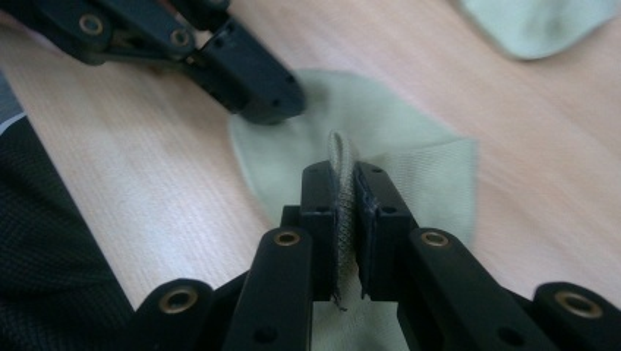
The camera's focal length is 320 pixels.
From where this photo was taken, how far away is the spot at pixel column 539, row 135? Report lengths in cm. That's 13.2 centimetres.
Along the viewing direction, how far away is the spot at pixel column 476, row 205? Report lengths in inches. The depth is 4.8 inches.
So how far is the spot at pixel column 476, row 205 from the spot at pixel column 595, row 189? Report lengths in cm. About 4.8 centimetres.
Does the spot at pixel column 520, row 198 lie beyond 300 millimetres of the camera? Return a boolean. False
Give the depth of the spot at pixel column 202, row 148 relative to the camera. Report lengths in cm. I'd say 13.5 centimetres.
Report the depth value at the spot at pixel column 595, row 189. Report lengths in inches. Depth: 4.9 inches.
